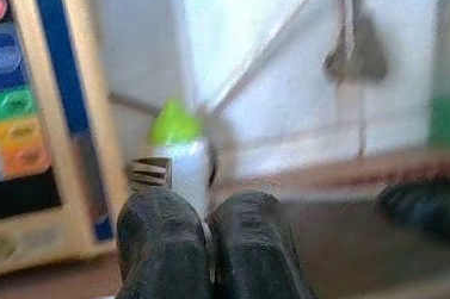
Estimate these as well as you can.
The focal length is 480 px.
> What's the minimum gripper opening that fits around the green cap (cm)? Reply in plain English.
Just about 4 centimetres.
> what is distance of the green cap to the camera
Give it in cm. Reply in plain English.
About 42 centimetres.
